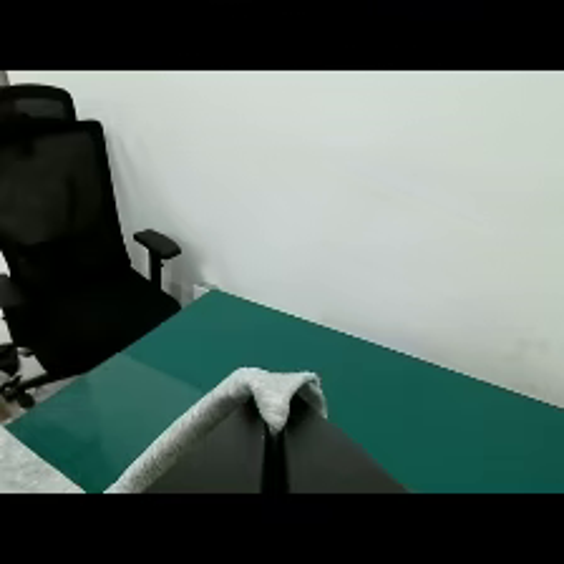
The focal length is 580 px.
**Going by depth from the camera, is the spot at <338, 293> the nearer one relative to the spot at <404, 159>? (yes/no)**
no

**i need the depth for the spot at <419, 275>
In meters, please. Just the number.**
1.109

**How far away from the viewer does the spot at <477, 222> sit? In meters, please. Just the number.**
0.972

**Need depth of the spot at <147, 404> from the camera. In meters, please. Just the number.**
1.042

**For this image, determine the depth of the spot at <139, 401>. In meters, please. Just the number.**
1.051

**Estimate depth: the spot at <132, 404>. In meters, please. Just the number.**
1.044

